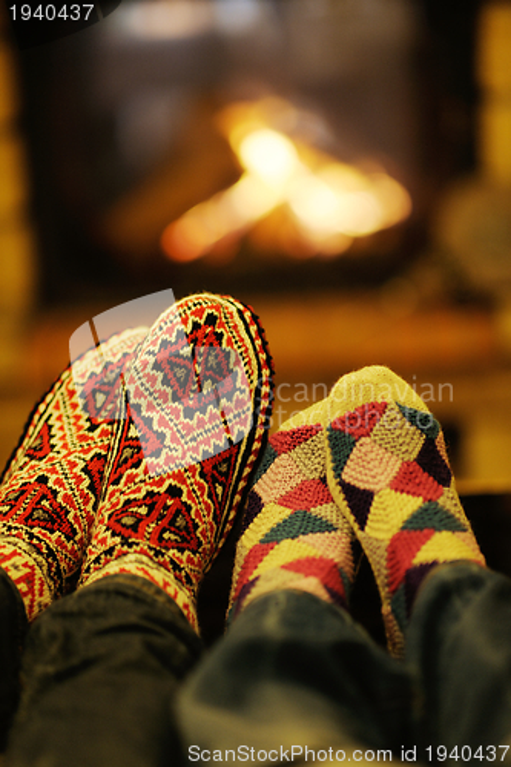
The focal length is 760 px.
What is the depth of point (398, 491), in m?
0.50
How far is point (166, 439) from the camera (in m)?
0.57
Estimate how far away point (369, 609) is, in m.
0.50
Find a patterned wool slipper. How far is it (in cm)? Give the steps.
Location: (183, 448)
Edge pixels: (146, 577), (226, 298)
Span in pixels = √((226 − 146)² + (577 − 298)²) = 290 px
Real span ≈ 22.0 cm
Depth = focal length × real span / span in pixels = 760 × 22.0 / 290 = 57.7 cm
